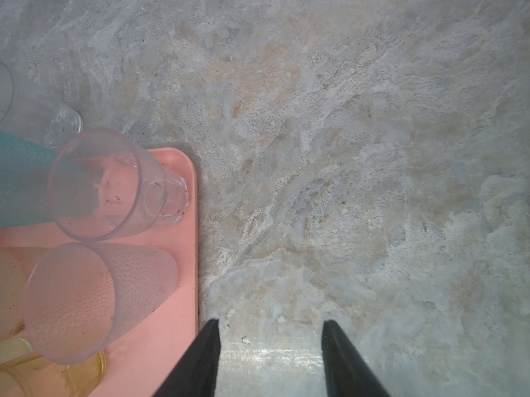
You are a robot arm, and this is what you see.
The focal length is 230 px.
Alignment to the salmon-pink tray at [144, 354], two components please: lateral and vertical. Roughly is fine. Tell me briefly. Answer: 14 cm left and 16 cm down in the gripper's frame.
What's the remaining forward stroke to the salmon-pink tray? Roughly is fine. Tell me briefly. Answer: About 9 cm along the axis.
